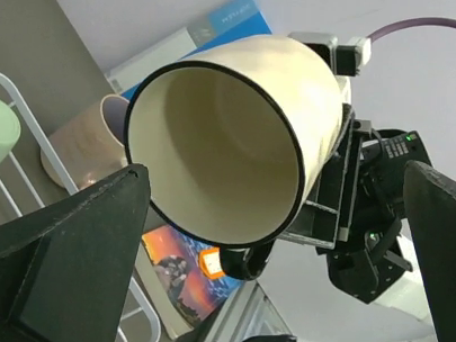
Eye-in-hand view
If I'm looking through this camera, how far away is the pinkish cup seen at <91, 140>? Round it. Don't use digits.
Fifty-three centimetres
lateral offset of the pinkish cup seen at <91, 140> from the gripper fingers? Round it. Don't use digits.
Left twenty-two centimetres
